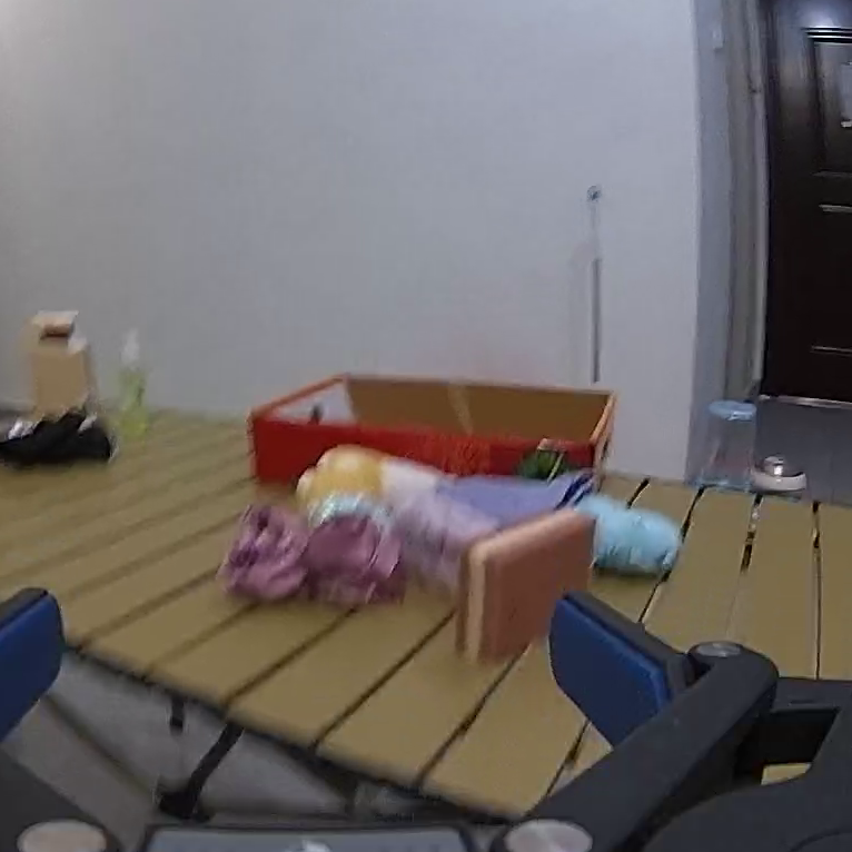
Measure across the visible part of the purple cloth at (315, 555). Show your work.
Real size ≈ 11.4 cm
Edges: (228, 551), (399, 560)
Size in pixels = √((399 − 228)² + (560 − 551)²) = 171 px
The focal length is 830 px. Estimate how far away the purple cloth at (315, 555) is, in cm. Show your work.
Distance from the camera = focal length × real size ÷ size in pixels = 830 × 11.4 ÷ 171 = 55.3 cm
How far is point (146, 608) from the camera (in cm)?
53.8
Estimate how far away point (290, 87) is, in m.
2.206
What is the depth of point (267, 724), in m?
0.405
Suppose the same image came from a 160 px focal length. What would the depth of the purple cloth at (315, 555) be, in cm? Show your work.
Distance from the camera = focal length × real size ÷ size in pixels = 160 × 11.4 ÷ 171 = 10.7 cm
